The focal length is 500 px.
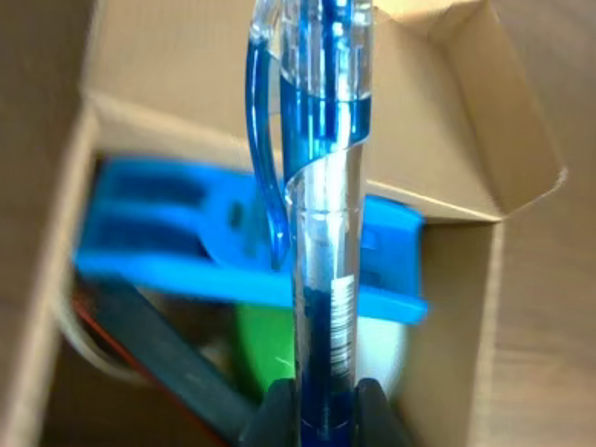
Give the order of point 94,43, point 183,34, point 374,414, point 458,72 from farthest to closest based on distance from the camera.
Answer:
point 458,72, point 183,34, point 94,43, point 374,414

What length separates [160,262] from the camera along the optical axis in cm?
19.6

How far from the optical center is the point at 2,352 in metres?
0.23

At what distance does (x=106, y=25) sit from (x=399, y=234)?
14.9cm

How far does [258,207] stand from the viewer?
0.21 m

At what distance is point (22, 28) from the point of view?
0.795ft

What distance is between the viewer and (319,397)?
8.5cm

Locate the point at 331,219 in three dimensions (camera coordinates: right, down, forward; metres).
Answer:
(0.005, -0.001, 0.071)

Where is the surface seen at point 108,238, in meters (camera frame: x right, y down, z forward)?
(-0.074, 0.006, 0.201)

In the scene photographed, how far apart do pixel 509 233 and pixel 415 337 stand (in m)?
0.16

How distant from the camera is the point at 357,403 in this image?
8.0 cm

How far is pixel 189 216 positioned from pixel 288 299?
53mm

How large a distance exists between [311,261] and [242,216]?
136 mm

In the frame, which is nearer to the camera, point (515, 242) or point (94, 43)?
point (94, 43)

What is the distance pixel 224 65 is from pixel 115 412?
0.17m

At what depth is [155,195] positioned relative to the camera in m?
0.21

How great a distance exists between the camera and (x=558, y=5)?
0.42 metres

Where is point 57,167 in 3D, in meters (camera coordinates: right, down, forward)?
(-0.115, -0.027, 0.247)

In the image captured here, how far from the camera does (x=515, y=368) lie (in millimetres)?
385

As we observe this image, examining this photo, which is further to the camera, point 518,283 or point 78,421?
point 518,283

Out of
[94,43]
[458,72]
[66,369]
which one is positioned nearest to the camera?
[94,43]

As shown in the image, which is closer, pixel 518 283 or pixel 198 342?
pixel 198 342

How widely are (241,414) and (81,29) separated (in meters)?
0.20
